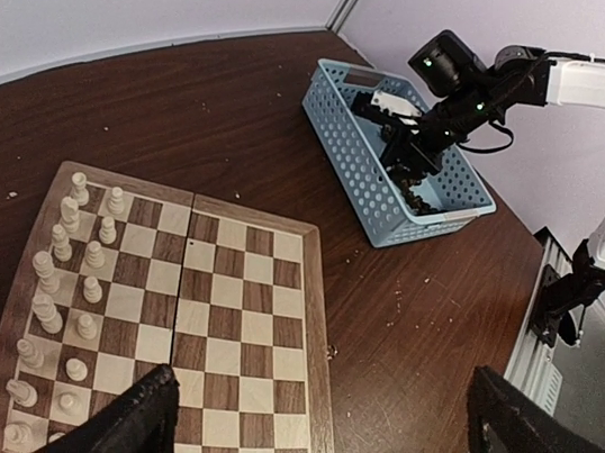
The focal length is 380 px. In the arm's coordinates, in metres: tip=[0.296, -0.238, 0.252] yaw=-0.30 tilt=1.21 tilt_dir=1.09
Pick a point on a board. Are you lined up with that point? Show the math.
Board: at (211, 283)
Where the gripper would land, going straight down: (199, 438)
Offset right in the image ~ -0.010 m (measured parallel to the ground, though from here the point appears right of the landing spot)
Offset up in the image ~ 0.137 m
Image right, in the arm's axes = (cos(yaw), sin(yaw)) = (cos(-0.30), sin(-0.30)) = (0.955, -0.296)
Image up, in the arm's axes = (-sin(yaw), cos(yaw)) = (0.296, 0.955)
Move = offset right * image right + offset up * image up = -0.010 * (0.955, -0.296) + 0.137 * (0.296, 0.955) = (0.031, 0.134) m
Goal = tip + move = (0.296, -0.238) + (0.031, 0.134) = (0.327, -0.104) m
Length of the move = sqrt(0.031**2 + 0.134**2) = 0.138 m
Lined up (within 0.02 m)? 0.138 >= 0.02, so no
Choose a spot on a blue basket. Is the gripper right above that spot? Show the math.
Blue basket: at (351, 141)
Where the gripper would land, going straight down: (199, 438)
Offset right in the image ~ 0.123 m
Offset up in the image ~ 0.364 m
Image right, in the arm's axes = (cos(yaw), sin(yaw)) = (cos(-0.30), sin(-0.30)) = (0.955, -0.296)
Image up, in the arm's axes = (-sin(yaw), cos(yaw)) = (0.296, 0.955)
Move = offset right * image right + offset up * image up = 0.123 * (0.955, -0.296) + 0.364 * (0.296, 0.955) = (0.225, 0.311) m
Goal = tip + move = (0.296, -0.238) + (0.225, 0.311) = (0.521, 0.073) m
Length of the move = sqrt(0.225**2 + 0.311**2) = 0.384 m
Lined up (within 0.02 m)? 0.384 >= 0.02, so no
